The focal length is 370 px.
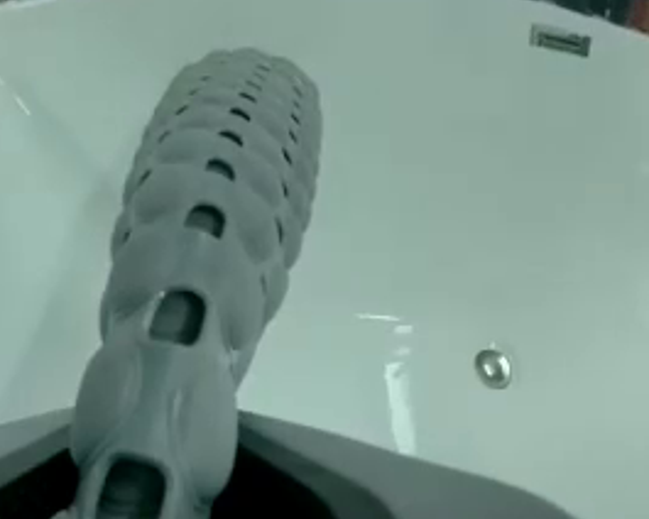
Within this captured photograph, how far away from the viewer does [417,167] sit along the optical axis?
0.509 metres

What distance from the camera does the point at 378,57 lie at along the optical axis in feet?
1.324

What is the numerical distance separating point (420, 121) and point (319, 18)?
17.8 centimetres

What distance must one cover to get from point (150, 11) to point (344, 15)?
0.668 ft

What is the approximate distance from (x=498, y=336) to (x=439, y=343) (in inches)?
4.33

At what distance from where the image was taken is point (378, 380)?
55.6 centimetres

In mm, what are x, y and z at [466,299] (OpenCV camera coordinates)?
(241, 68, 667)

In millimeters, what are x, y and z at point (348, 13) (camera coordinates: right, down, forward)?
(44, -255, 363)

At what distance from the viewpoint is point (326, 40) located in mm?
375

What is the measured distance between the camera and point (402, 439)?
509 millimetres

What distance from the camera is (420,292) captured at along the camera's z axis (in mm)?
637

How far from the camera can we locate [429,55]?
41.5 cm

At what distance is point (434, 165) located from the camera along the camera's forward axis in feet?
1.686

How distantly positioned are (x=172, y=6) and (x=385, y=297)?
0.503m

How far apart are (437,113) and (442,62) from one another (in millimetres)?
63

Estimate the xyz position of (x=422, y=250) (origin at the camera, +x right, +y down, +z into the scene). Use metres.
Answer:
(0.150, -0.012, 0.603)

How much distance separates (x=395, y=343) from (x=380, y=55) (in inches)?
15.83

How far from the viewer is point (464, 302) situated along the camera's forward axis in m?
0.664
